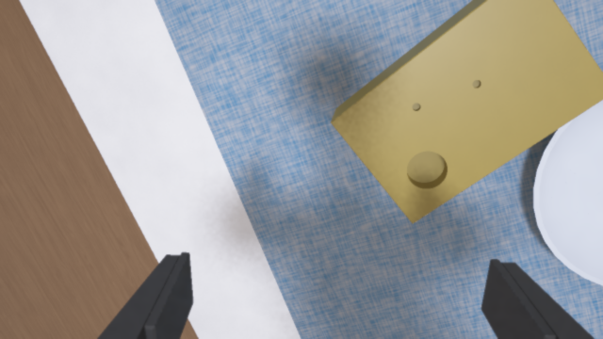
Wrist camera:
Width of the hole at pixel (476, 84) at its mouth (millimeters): 4
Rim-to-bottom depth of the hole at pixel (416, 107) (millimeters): 4
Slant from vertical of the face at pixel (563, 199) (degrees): 62
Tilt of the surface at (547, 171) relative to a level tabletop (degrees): 47
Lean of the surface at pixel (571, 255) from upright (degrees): 40
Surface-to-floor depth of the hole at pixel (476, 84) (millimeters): 4
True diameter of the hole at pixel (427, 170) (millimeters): 21
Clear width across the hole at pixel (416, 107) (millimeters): 4
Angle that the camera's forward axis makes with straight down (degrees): 19
